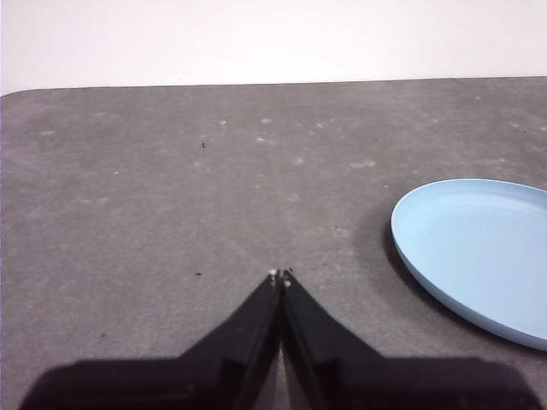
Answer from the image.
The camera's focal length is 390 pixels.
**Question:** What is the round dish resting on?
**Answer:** The dish is resting on the grey-brown speckled surface.

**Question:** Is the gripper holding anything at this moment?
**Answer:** No, nothing visible is held

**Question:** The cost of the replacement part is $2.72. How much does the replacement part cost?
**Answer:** $2.72

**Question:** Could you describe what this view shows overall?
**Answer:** A mostly bare, grey-brown speckled surface stretches back to a plain white background. A smooth light-blue plate sits at the right, partly cut off by the edge of the photo. Dark gripper fingers reach in from the bottom.

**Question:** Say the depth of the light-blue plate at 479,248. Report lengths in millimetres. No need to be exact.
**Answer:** 334 millimetres from the camera.

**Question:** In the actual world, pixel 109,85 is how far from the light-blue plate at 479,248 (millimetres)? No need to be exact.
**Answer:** Somewhere around 677 millimetres.

